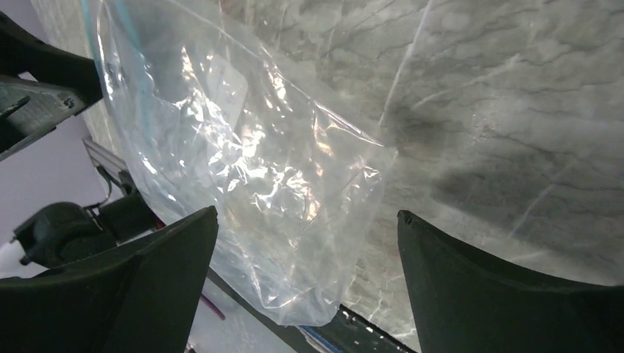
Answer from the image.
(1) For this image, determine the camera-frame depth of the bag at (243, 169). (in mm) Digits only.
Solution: 270
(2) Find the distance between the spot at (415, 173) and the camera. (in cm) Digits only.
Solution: 16.0
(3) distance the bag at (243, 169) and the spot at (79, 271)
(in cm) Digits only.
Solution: 19.8
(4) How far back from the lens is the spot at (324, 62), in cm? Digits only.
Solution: 16.9
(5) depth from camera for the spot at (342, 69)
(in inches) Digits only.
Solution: 6.4
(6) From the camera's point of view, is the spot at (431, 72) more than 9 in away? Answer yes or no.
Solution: No
